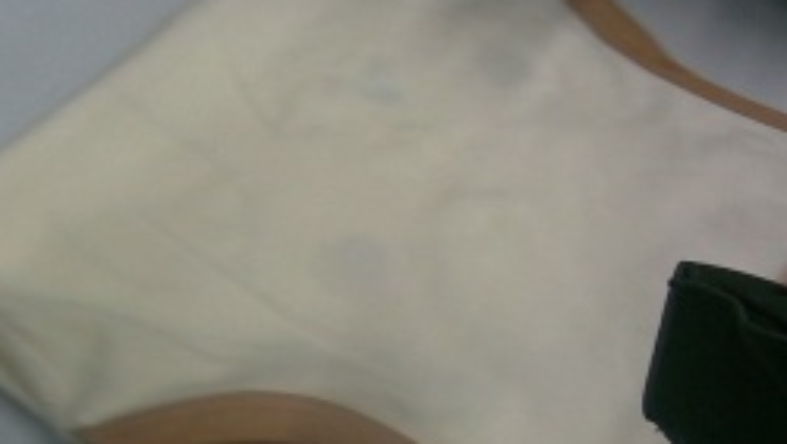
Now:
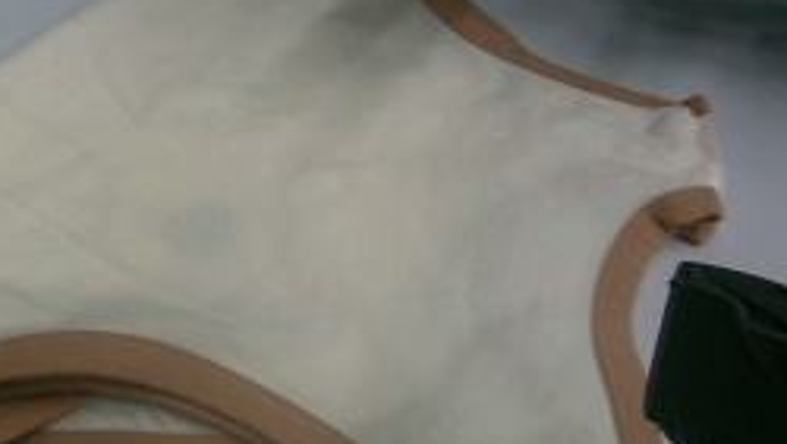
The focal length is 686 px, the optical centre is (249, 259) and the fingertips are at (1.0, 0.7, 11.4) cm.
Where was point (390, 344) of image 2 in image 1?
[553, 406]
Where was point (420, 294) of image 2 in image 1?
[580, 350]
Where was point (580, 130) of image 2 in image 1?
[737, 162]
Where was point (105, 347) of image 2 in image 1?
[274, 409]
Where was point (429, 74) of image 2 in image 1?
[572, 84]
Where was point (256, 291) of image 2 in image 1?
[413, 340]
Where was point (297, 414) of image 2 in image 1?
out of view
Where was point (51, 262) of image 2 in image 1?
[202, 299]
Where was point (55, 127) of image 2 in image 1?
[189, 137]
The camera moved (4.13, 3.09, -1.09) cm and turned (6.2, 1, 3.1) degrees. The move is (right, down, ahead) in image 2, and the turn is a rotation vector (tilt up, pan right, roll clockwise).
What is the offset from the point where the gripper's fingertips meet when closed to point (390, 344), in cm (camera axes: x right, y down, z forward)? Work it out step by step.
In image 1: (553, 406)
Lens distortion: small
Corrected for the turn = (553, 406) rotated by (-6.2, -1, -3.1) degrees = (557, 467)
Disparity in x = 557 - 390 = 167 px
Pixels from centre = 557 - 249 = 308 px
Depth = (focal length * move right - pixels from centre * move ahead) / disparity = (686 * 4.13 - 308 * (-1.09)) / 167 = (2833.18 - (-335.72)) / 167 = 3168.9 / 167 = 19.0 cm
Right of the camera = (x - centre x) * depth / focal length = (390 - 249) * 19.0 / 686 = 3.9 cm
Down from the camera = (y - centre y) * depth / focal length = (344 - 259) * 19.0 / 686 = 2.4 cm
From the fingertips = (right, down, depth) - fingertips = (3.9, 2.4, 19.0) - (1.0, 0.7, 11.4) = (2.9, 1.7, 7.6) cm
Would the fingertips close on that exact spot? no
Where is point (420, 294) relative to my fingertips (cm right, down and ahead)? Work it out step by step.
In image 1: (580, 350)
Lens distortion: small
Corrected for the turn = (580, 350) rotated by (-6.2, -1, -3.1) degrees = (578, 408)
Disparity in x = 578 - 420 = 158 px
Pixels from centre = 578 - 249 = 329 px
Depth = (focal length * move right - pixels from centre * move ahead) / disparity = (686 * 4.13 - 329 * (-1.09)) / 158 = (2833.18 - (-358.61)) / 158 = 3191.79 / 158 = 20.2 cm
Right of the camera = (x - centre x) * depth / focal length = (420 - 249) * 20.2 / 686 = 5.0 cm
Down from the camera = (y - centre y) * depth / focal length = (294 - 259) * 20.2 / 686 = 1.0 cm
From the fingertips = (right, down, depth) - fingertips = (5.0, 1.0, 20.2) - (1.0, 0.7, 11.4) = (4.0, 0.3, 8.8) cm
Would the fingertips close on that exact spot? no
